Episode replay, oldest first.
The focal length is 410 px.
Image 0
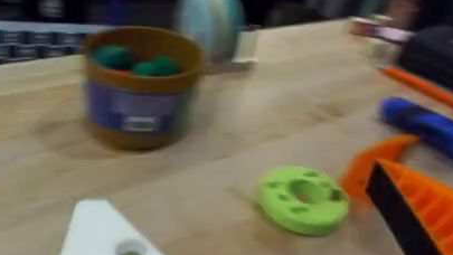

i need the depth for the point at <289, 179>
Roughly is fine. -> approx. 44 cm
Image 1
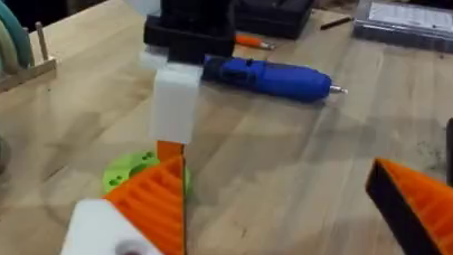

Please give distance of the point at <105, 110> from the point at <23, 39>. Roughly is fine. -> approx. 17 cm
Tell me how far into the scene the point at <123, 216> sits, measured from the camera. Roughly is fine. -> approx. 14 cm
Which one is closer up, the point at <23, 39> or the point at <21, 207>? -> the point at <21, 207>
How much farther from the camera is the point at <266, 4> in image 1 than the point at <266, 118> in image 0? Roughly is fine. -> 21 cm
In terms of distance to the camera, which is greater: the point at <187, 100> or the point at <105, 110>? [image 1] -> the point at <105, 110>
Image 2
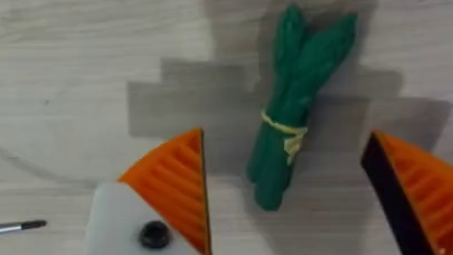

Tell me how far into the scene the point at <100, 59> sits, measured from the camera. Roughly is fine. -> approx. 22 cm
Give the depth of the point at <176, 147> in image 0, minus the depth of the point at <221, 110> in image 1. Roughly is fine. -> -8 cm
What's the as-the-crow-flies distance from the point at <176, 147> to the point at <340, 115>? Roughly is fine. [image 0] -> approx. 27 cm
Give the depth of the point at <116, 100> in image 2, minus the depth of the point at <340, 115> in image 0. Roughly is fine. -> -41 cm
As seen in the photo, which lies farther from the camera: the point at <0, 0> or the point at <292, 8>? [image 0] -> the point at <0, 0>
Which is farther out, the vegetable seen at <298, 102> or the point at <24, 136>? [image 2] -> the point at <24, 136>
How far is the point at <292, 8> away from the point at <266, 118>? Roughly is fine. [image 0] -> approx. 234 cm
